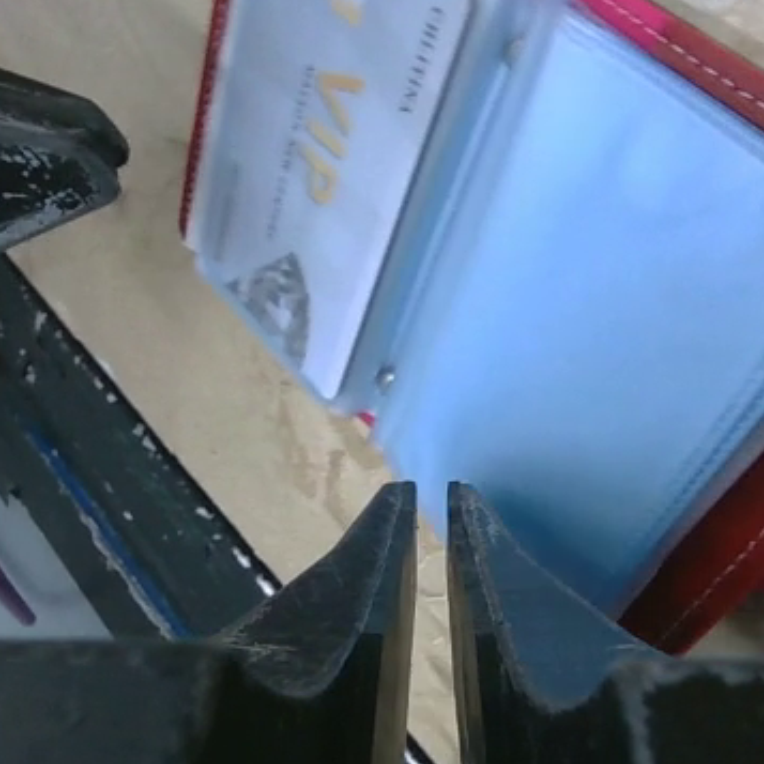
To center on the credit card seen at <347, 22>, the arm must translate left.
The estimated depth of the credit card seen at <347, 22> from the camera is 5.8 inches.
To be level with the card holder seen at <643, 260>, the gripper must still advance 0.4 inches.
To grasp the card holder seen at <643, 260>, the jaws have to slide right.
